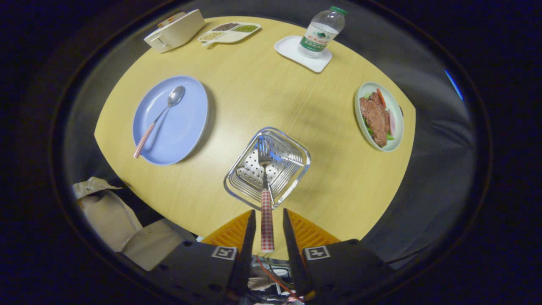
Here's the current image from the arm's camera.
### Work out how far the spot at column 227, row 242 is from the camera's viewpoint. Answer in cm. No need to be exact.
About 8 cm.

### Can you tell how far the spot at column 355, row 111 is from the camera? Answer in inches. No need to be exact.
About 10 in.

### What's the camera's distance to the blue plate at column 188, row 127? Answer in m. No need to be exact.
About 0.24 m.

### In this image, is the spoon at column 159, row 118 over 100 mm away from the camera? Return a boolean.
True

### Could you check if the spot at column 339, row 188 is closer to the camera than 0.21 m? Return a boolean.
False

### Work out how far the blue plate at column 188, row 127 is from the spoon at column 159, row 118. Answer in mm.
About 101 mm.

